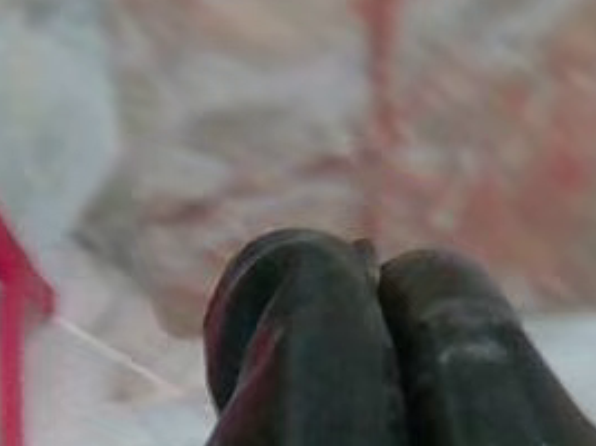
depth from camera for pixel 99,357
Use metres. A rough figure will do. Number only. 0.88
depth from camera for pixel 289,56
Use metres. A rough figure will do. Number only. 0.46
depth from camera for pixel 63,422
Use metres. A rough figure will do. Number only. 0.85
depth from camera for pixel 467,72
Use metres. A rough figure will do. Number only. 0.47
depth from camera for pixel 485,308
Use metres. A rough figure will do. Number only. 0.08
